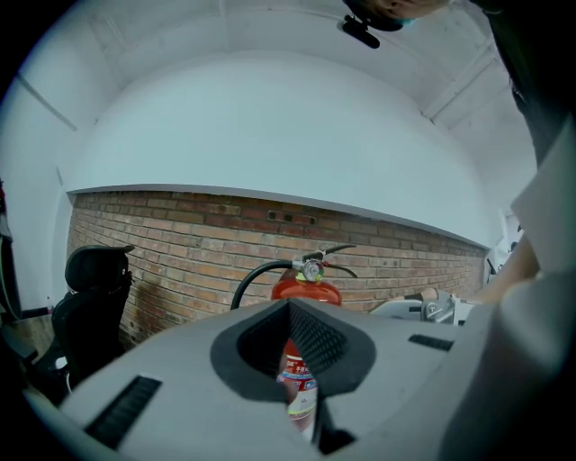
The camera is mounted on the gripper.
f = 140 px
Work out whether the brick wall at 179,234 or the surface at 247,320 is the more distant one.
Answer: That's the brick wall at 179,234.
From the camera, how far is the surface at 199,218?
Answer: Its depth is about 60.3 cm.
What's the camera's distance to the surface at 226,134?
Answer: I'd say 51.0 cm.
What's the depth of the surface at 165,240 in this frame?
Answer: It's roughly 56.6 cm from the lens.
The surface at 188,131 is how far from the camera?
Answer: Roughly 50.0 cm.
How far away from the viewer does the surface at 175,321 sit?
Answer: Maybe 50.1 cm.
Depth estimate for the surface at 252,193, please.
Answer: It's 53.0 cm away.
